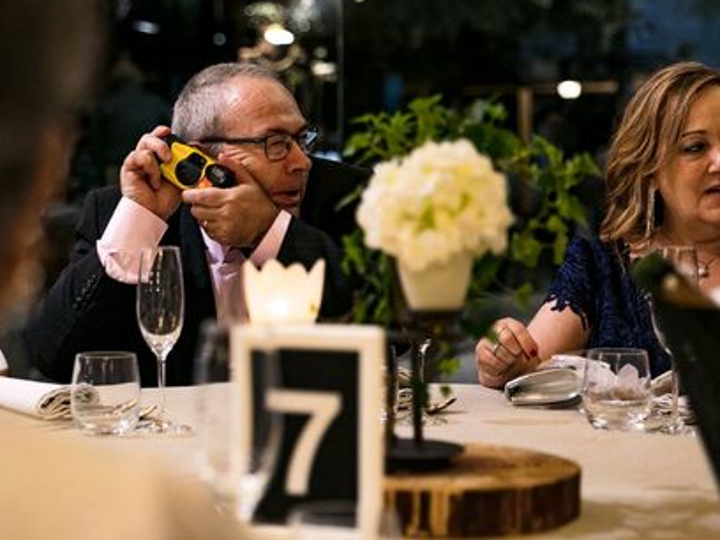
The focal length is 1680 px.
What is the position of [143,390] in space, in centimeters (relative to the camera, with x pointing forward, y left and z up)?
(322, 42, -23)

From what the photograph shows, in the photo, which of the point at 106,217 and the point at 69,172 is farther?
the point at 69,172

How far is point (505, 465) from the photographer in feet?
7.22

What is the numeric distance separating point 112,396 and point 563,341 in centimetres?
134

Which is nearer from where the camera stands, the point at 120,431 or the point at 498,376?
the point at 120,431

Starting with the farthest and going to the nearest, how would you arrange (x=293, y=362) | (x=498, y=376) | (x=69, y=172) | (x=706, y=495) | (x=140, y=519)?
(x=69, y=172) > (x=498, y=376) > (x=706, y=495) > (x=293, y=362) > (x=140, y=519)

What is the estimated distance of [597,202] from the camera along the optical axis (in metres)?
6.02

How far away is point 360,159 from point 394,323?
0.76ft

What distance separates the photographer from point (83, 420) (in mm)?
2760

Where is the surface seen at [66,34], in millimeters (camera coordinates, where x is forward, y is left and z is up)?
(1045, 183, 147)

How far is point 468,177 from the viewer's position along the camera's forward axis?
1.95 metres

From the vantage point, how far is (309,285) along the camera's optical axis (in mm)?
2112

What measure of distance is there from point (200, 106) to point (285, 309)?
6.56 feet

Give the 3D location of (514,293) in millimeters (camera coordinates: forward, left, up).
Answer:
(2255, -206, -32)

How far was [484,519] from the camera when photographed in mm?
2040

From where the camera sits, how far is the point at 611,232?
3.90 metres

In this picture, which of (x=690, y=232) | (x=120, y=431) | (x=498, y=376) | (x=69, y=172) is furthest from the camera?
(x=69, y=172)

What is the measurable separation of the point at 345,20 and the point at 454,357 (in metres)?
4.18

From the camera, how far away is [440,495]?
6.64ft

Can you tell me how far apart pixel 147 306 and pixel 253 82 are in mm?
1336

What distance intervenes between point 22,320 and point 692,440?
6.56 ft

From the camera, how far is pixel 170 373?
349cm

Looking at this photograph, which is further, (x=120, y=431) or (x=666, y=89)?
(x=666, y=89)
